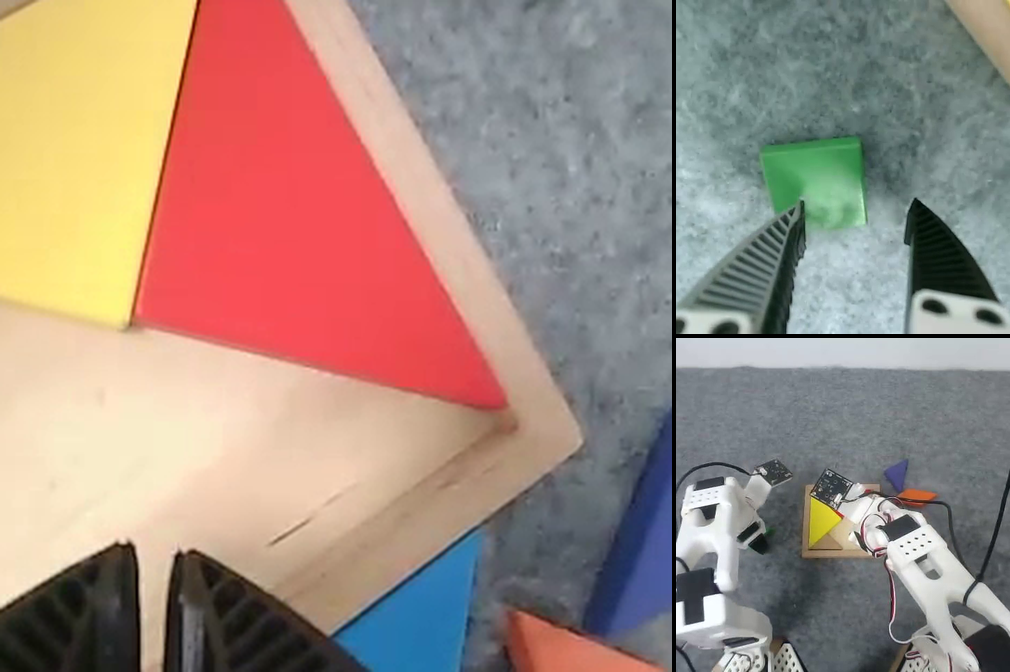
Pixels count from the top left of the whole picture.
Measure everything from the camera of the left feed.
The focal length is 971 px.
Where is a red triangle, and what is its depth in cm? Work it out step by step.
Pixel: (297, 227)
Edges: (142, 280), (368, 154)
Size in pixels = sqrt((368 - 142)^2 + (280 - 154)^2) = 259 px
Physical size: about 4.5 cm
Distance from the camera = focal length * physical size / size in pixels = 971 * 4.5 / 259 = 16.9 cm
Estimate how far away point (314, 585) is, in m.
0.17
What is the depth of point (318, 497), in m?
0.17
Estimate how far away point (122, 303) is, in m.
0.15
